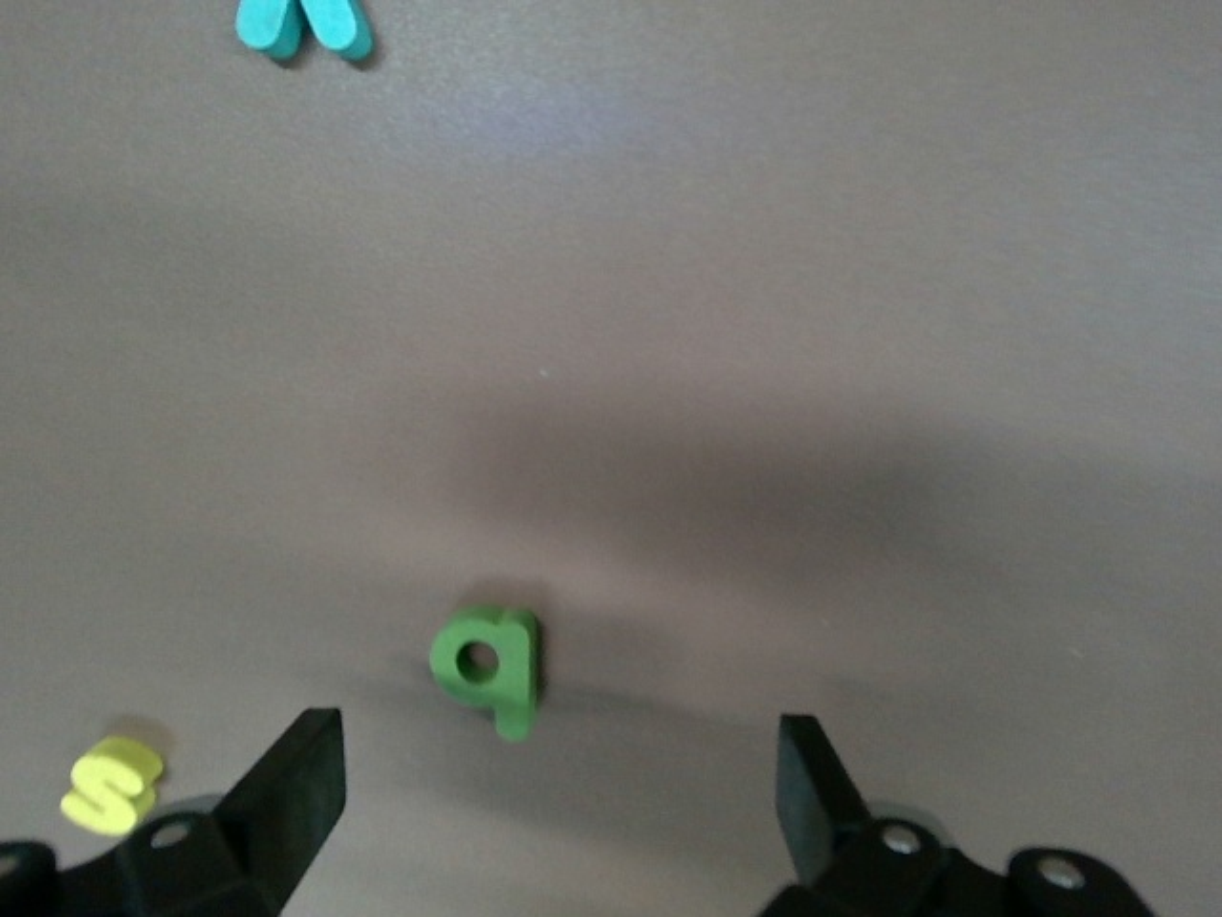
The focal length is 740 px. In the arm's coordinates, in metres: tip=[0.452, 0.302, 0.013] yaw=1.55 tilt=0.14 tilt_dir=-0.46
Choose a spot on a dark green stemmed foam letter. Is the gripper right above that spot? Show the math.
Dark green stemmed foam letter: pixel (489, 663)
Going straight down, the gripper lands at: (576, 682)
Offset right in the image ≈ -0.021 m
Offset up in the image ≈ 0.006 m
Image right, in the arm's axes = (cos(yaw), sin(yaw)) = (cos(1.55), sin(1.55)) = (0.021, 1.000)
Image up, in the arm's axes = (-sin(yaw), cos(yaw)) = (-1.000, 0.021)
Move = offset right × image right + offset up × image up = -0.021 × (0.021, 1.000) + 0.006 × (-1.000, 0.021) = (-0.006, -0.021) m
Goal = tip + move = (0.452, 0.302) + (-0.006, -0.021) = (0.446, 0.281) m
Distance to move = √((-0.006)² + (-0.021)²) = 0.022 m
Lined up (within 0.02 m)? 0.022 ≥ 0.02, so no
